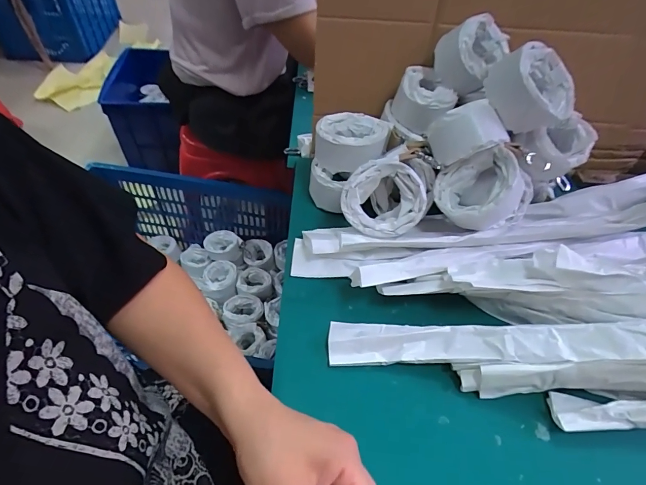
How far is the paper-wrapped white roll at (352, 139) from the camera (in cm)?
50.6
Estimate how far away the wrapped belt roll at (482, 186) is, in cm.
45.8
